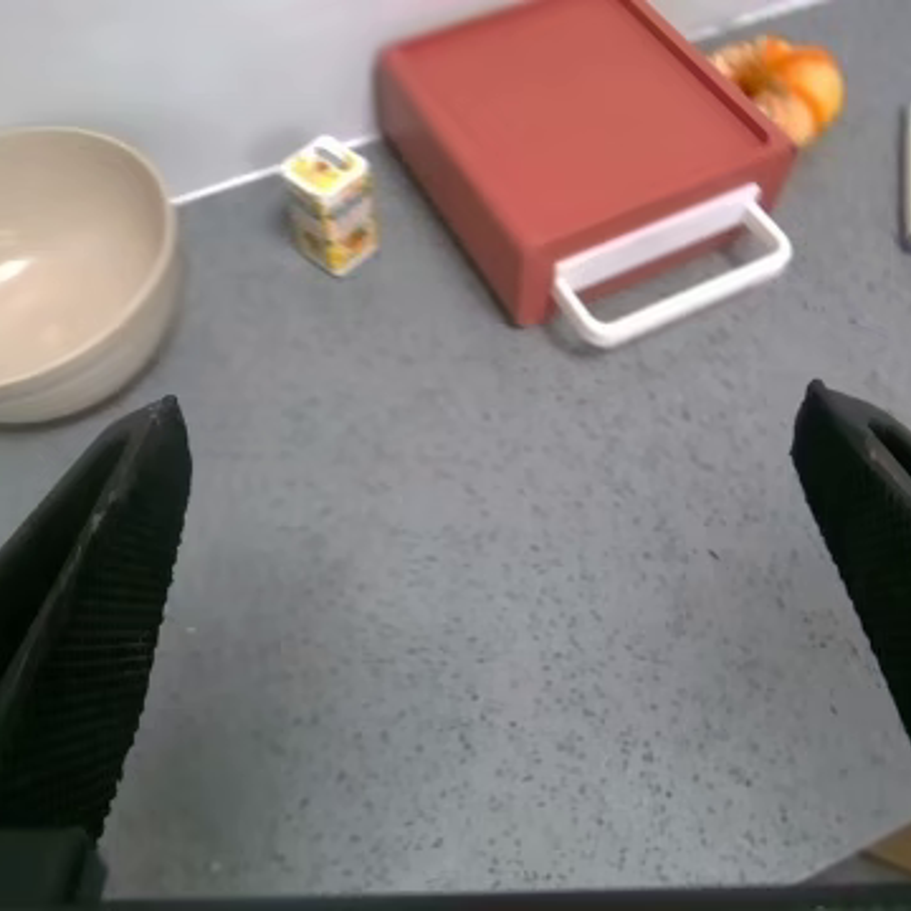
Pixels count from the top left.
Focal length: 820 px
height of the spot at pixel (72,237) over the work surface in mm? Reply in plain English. It's 36 mm up.
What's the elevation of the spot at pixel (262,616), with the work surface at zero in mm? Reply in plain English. It's 0 mm up.
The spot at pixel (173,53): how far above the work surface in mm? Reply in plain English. Its height is 108 mm.
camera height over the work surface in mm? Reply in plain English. It's 437 mm up.
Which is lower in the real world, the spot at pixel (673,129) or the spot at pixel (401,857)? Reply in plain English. It's the spot at pixel (401,857).
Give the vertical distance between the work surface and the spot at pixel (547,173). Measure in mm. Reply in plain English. It's 73 mm up.
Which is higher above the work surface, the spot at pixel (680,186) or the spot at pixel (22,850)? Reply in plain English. It's the spot at pixel (22,850).
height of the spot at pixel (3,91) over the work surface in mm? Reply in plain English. It's 116 mm up.
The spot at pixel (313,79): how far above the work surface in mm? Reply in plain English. It's 63 mm up.
